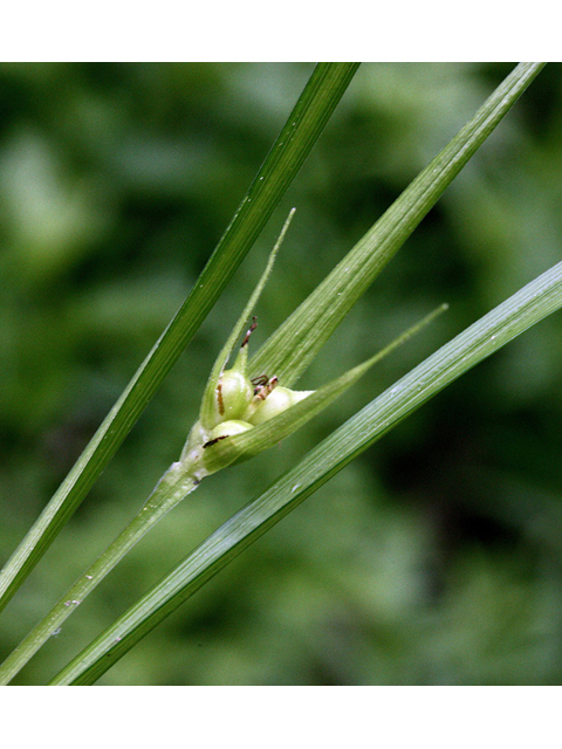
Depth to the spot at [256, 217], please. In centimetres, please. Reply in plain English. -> Close to 6.1 cm.
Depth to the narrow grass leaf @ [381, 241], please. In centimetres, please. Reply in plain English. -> Close to 6.4 cm.
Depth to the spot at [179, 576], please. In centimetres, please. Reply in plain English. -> Close to 6.2 cm.
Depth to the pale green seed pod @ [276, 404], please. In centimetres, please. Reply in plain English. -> Close to 6.6 cm.
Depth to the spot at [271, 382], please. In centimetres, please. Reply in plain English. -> Close to 6.6 cm.
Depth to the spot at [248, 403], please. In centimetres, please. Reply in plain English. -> Close to 6.6 cm.
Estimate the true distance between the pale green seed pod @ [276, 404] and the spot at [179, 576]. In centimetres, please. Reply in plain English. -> Close to 1.3 cm.
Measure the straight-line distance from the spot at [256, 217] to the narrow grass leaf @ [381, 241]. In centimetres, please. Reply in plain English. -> Close to 0.9 cm.
